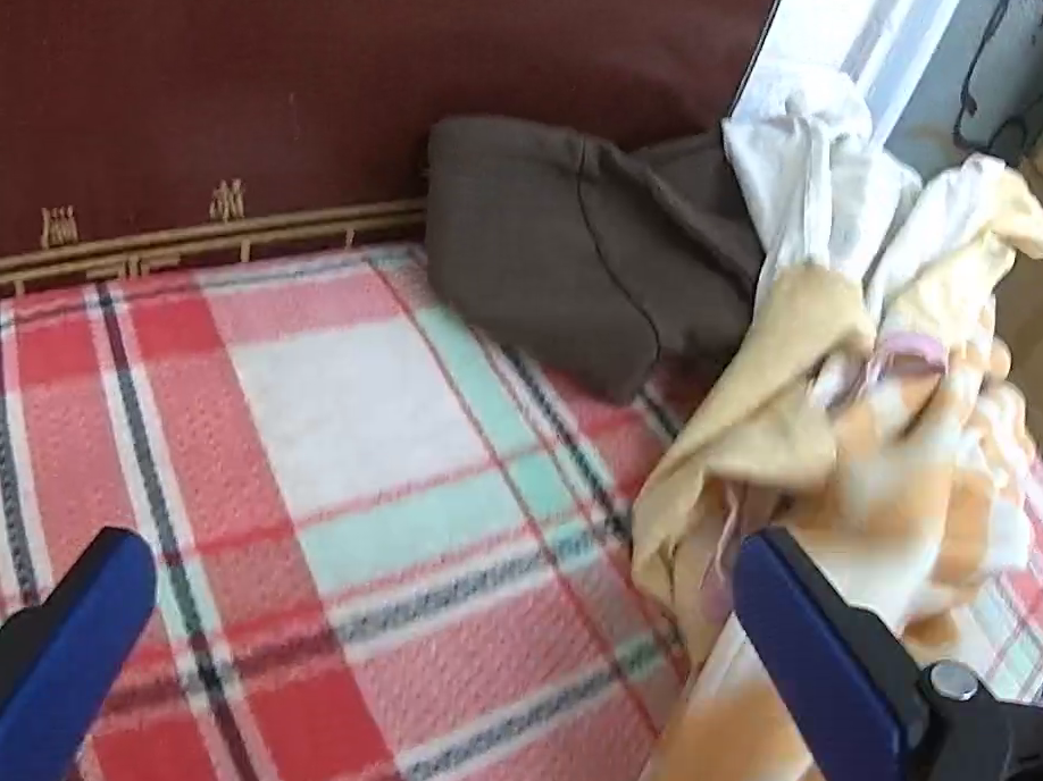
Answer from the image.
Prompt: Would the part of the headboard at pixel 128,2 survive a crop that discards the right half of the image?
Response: yes

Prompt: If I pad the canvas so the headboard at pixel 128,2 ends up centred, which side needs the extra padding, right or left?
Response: left

